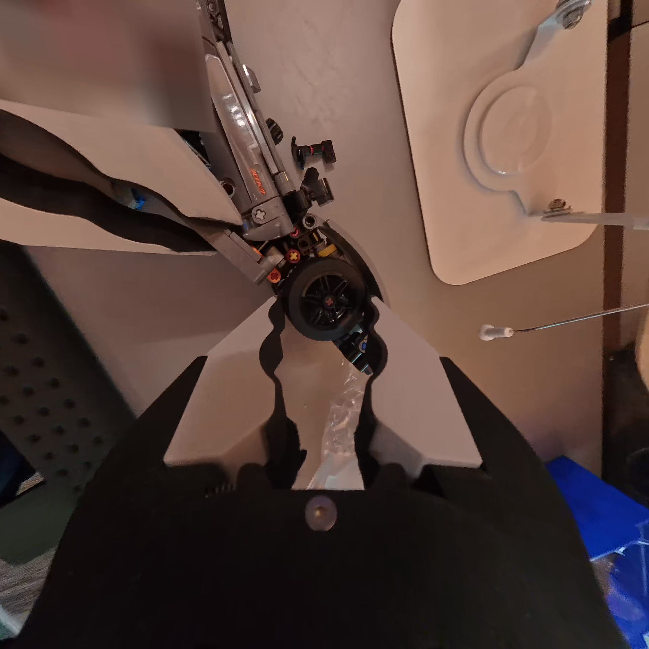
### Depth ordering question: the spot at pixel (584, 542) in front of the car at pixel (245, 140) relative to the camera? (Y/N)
N

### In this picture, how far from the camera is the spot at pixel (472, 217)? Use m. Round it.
0.25 metres, roughly.

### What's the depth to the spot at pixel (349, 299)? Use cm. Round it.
The spot at pixel (349, 299) sits about 14 centimetres away.

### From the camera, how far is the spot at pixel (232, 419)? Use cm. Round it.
I'd say 7 centimetres.

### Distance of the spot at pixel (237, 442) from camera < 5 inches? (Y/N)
Y

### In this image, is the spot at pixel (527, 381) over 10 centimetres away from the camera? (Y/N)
Y

